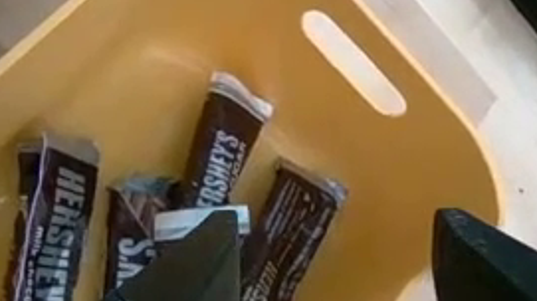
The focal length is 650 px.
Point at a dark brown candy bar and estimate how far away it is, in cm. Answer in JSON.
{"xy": [236, 115], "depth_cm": 24.4}
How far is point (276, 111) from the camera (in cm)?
25.7
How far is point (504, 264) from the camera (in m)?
0.083
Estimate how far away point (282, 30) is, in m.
0.223
